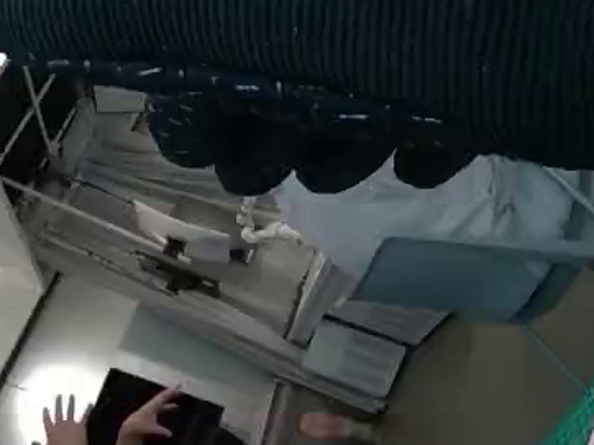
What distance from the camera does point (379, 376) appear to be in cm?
428.6

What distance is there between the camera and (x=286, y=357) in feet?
14.94

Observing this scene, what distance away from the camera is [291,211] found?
4.572ft

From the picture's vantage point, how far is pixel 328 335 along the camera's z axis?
436.9 centimetres
